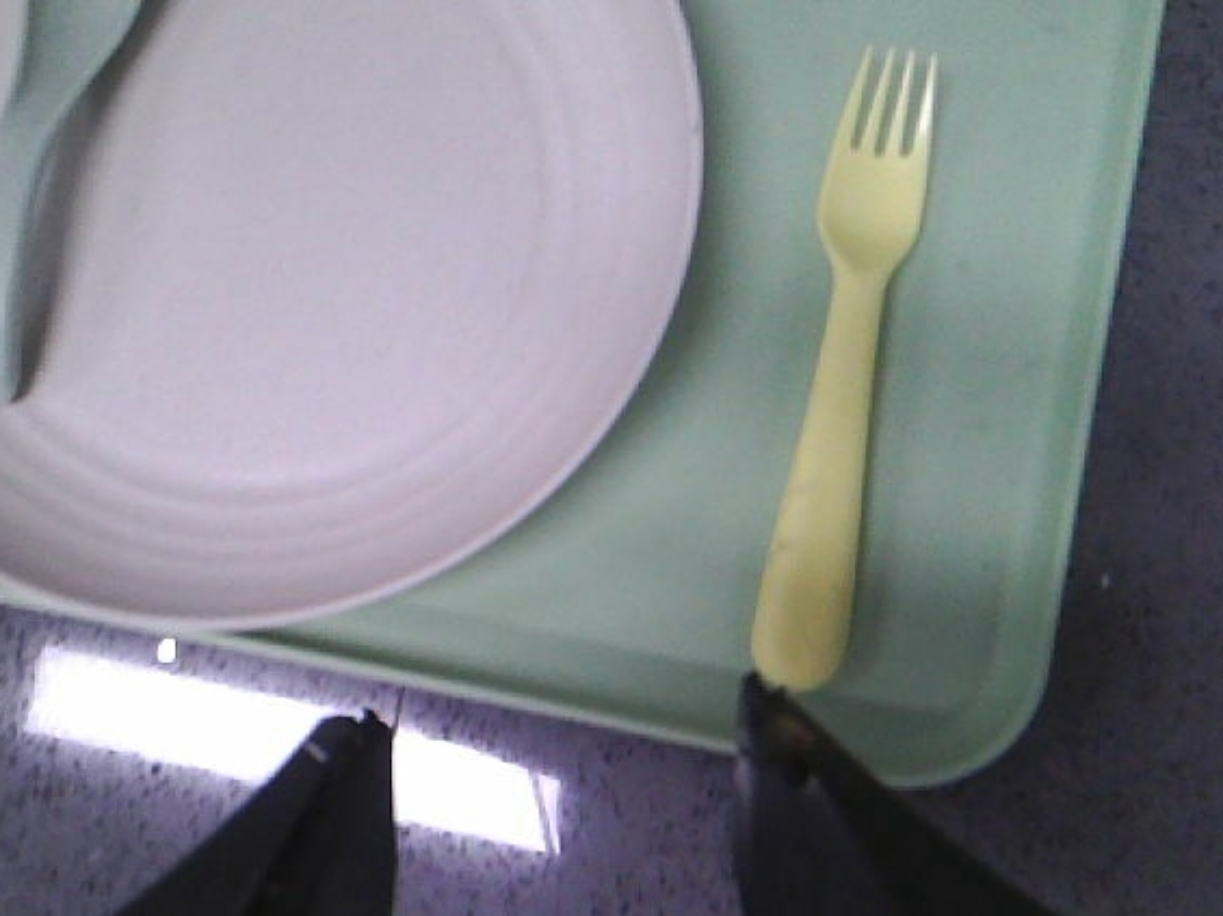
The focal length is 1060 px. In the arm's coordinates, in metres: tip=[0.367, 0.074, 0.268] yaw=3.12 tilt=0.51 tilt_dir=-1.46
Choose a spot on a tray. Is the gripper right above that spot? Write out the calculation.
Tray: pixel (605, 616)
Going straight down, the gripper lands at: (603, 711)
Offset right in the image: about 0.001 m
Offset up in the image: about 0.023 m
Image right, in the arm's axes = (cos(yaw), sin(yaw)) = (cos(3.12), sin(3.12)) = (-1.000, 0.022)
Image up, in the arm's axes = (-sin(yaw), cos(yaw)) = (-0.022, -1.000)
Move = offset right * image right + offset up * image up = 0.001 * (-1.000, 0.022) + 0.023 * (-0.022, -1.000) = (-0.002, -0.023) m
Goal = tip + move = (0.367, 0.074) + (-0.002, -0.023) = (0.365, 0.051) m
Distance to move = sqrt((-0.002)^2 + (-0.023)^2) = 0.023 m
Lined up (within 0.02 m)? 0.023 >= 0.02, so no
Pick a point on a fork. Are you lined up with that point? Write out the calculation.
Fork: pixel (875, 174)
Going straight down, the gripper lands at: (603, 711)
Offset right in the image: about 0.069 m
Offset up in the image: about 0.129 m
Image right, in the arm's axes = (cos(yaw), sin(yaw)) = (cos(3.12), sin(3.12)) = (-1.000, 0.022)
Image up, in the arm's axes = (-sin(yaw), cos(yaw)) = (-0.022, -1.000)
Move = offset right * image right + offset up * image up = 0.069 * (-1.000, 0.022) + 0.129 * (-0.022, -1.000) = (-0.072, -0.127) m
Goal = tip + move = (0.367, 0.074) + (-0.072, -0.127) = (0.295, -0.053) m
Distance to move = sqrt((-0.072)^2 + (-0.127)^2) = 0.146 m
Lined up (within 0.02 m)? 0.146 >= 0.02, so no
